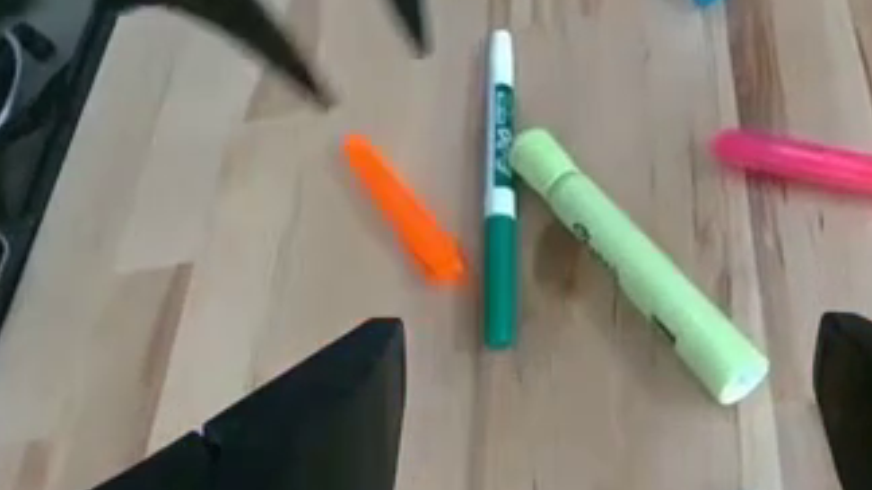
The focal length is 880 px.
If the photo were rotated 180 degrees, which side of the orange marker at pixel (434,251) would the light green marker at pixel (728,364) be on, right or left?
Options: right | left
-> left
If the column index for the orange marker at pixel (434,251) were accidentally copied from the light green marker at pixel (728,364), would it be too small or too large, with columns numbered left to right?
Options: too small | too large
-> too large
